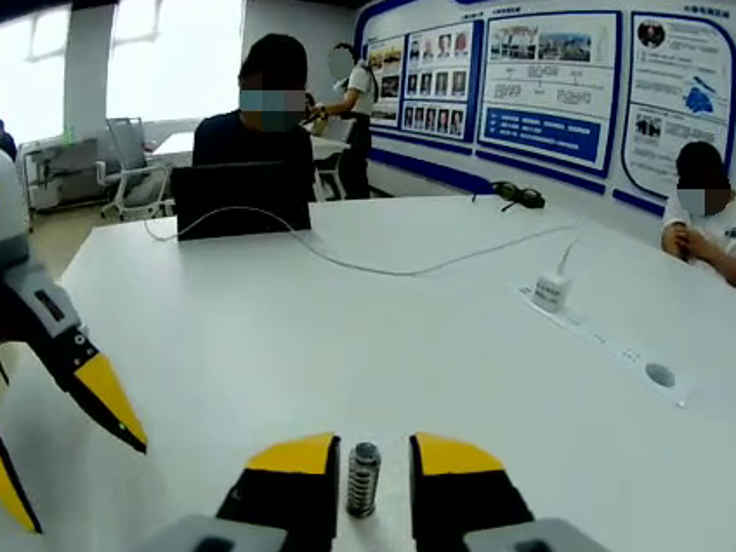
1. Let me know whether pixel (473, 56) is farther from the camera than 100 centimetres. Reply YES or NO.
YES
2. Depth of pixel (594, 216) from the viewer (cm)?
I'd say 192.4 centimetres.
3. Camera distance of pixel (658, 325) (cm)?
Approximately 37.2 centimetres.
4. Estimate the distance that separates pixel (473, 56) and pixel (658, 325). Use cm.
It comes to 284.5 centimetres.
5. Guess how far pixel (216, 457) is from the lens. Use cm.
Roughly 20.0 centimetres.
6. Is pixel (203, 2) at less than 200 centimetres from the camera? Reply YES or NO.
NO
